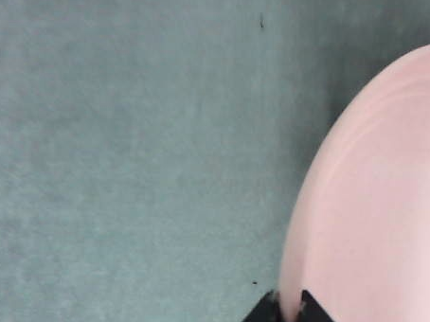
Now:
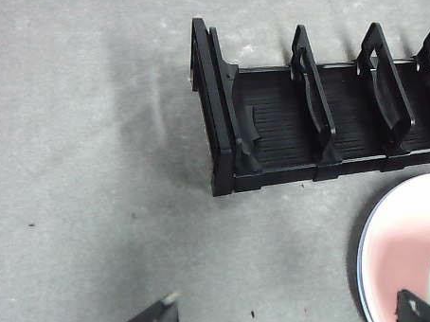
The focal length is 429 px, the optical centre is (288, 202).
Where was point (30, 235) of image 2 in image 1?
[253, 292]
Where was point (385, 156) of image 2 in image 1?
out of view
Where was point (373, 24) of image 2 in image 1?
out of view
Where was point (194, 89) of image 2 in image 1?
hidden
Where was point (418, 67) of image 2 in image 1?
out of view
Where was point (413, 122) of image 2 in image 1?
out of view
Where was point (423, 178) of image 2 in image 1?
out of view
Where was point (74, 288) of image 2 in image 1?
out of view
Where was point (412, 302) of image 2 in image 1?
on the gripper
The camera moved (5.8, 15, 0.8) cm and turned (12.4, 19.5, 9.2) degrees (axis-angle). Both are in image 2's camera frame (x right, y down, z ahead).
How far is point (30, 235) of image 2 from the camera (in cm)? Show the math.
Same point in image 1: (253, 292)
Lens distortion: small
Without the rotation = (253, 292) rotated by (-12.4, -19.5, -9.2) degrees = (113, 428)
Parallax in y = 428 − 235 = 193 px
Pixels from centre = 428 − 202 = 226 px
Depth = (focal length × move down − pixels from centre × move ahead) ÷ parallax = (429 × 15 − 226 × 0.8) ÷ 193 = (6435 − 180.8) ÷ 193 = 6254.2 ÷ 193 = 32.4 cm
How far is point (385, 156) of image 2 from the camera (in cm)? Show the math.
Same point in image 1: out of view, so can't triangulate
Depth ≈ 39.4 cm
